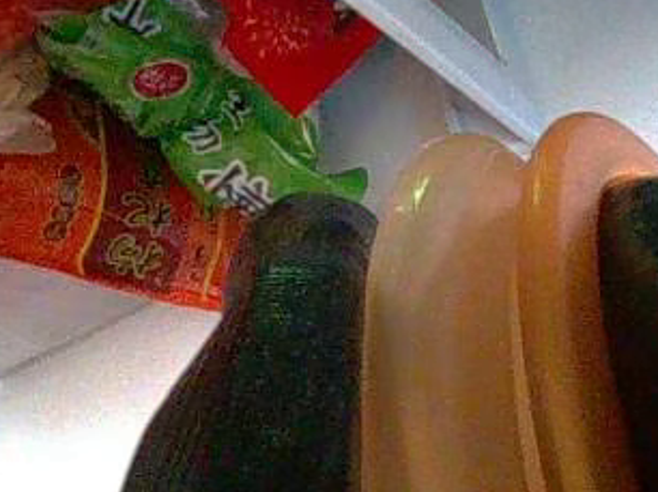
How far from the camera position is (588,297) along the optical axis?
0.075 meters

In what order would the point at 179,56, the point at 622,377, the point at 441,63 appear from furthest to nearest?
the point at 179,56
the point at 441,63
the point at 622,377

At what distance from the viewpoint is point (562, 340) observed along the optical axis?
0.070 m

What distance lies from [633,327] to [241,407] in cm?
3.2

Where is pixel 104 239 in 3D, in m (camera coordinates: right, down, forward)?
(-0.081, -0.003, 0.330)

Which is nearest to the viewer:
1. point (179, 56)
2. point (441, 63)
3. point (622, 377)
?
point (622, 377)

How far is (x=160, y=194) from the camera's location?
34.5cm

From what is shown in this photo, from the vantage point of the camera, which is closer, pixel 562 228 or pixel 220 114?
pixel 562 228

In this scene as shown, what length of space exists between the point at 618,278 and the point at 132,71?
0.907 feet

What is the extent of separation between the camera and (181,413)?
6.6cm

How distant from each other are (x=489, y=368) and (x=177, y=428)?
0.085 feet

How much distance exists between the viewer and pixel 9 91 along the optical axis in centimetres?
29.3

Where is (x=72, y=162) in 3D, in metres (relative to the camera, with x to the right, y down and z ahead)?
(-0.090, -0.030, 0.316)

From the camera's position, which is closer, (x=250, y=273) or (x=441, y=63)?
(x=250, y=273)

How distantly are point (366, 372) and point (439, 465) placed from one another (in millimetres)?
11

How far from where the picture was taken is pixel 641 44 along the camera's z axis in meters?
0.385

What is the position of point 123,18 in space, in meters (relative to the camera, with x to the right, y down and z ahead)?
(-0.075, -0.084, 0.323)

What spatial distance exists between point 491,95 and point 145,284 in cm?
15.5

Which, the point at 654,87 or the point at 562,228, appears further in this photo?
the point at 654,87

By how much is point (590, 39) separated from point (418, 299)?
13.92 inches

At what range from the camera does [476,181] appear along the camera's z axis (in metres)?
0.093

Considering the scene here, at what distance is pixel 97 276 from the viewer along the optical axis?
0.337 meters

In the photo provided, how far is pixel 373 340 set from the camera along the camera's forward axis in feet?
0.255
